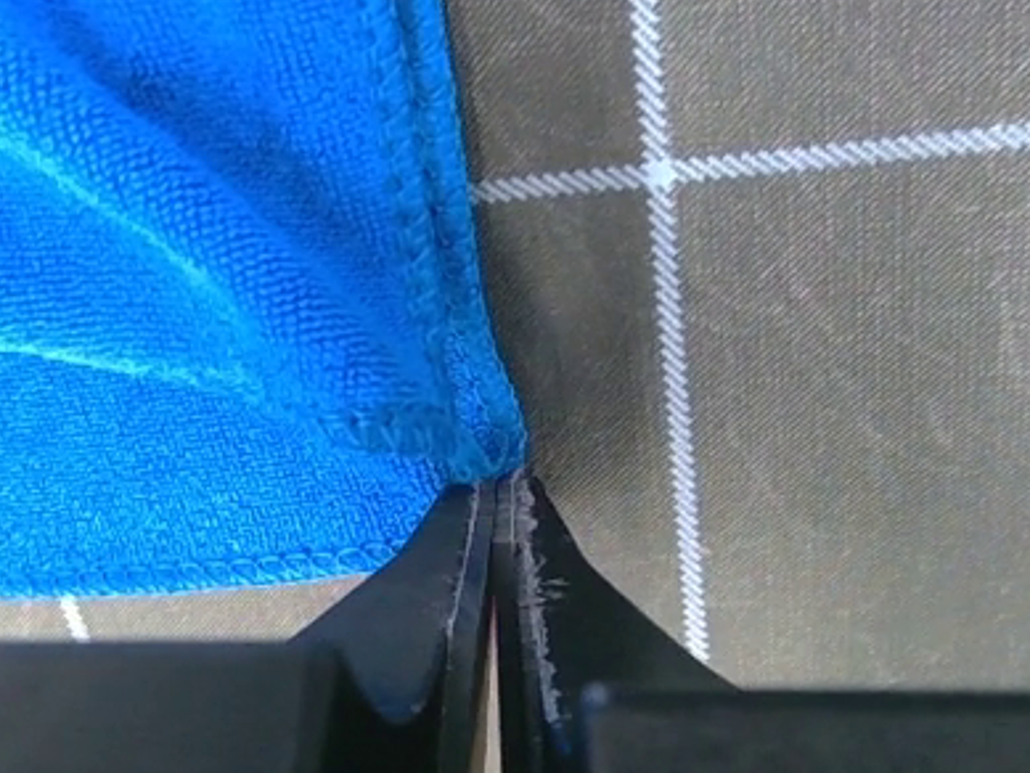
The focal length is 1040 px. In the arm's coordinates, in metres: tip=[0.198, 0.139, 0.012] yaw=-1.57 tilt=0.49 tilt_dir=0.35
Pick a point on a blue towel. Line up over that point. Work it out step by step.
Blue towel: pixel (70, 266)
Where the gripper would land: (493, 507)
Gap right in the picture ≈ -0.054 m
Gap up in the picture ≈ 0.035 m
Picture right, in the arm's axes = (cos(yaw), sin(yaw)) = (cos(-1.57), sin(-1.57)) = (0.001, -1.000)
Picture up, in the arm's axes = (-sin(yaw), cos(yaw)) = (1.000, 0.001)
Move = gap right · picture right + gap up · picture up = -0.054 · (0.001, -1.000) + 0.035 · (1.000, 0.001) = (0.035, 0.054) m
Target = tip + move = (0.198, 0.139) + (0.035, 0.054) = (0.233, 0.193) m
Distance to move = √(0.035² + 0.054²) = 0.064 m
Lined up before moving (within 0.02 m)? 0.064 ≥ 0.02, so no
